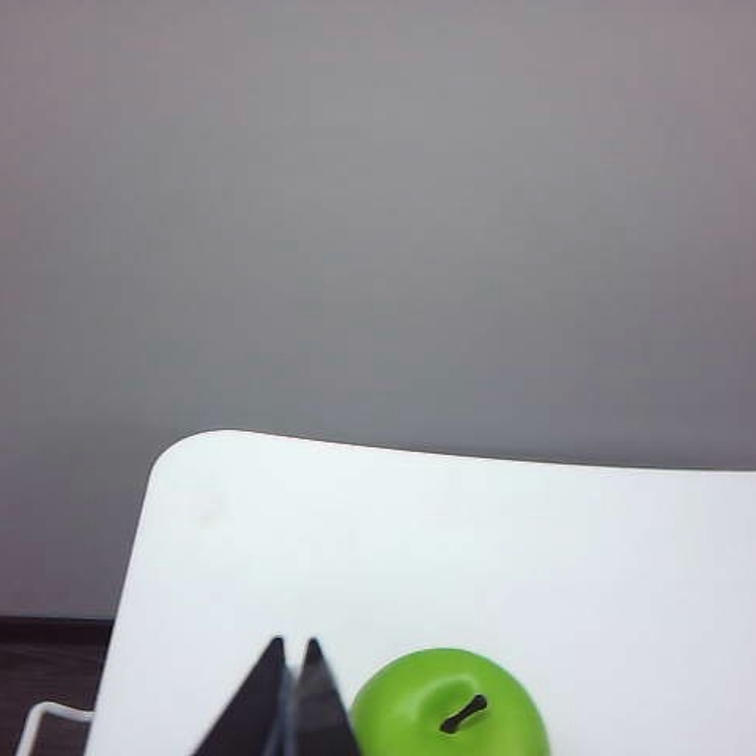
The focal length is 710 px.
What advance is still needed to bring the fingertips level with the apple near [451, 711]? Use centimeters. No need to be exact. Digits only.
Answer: 11
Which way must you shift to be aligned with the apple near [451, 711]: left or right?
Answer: right
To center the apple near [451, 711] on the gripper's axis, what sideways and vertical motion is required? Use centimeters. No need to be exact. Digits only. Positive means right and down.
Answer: [4, 16]
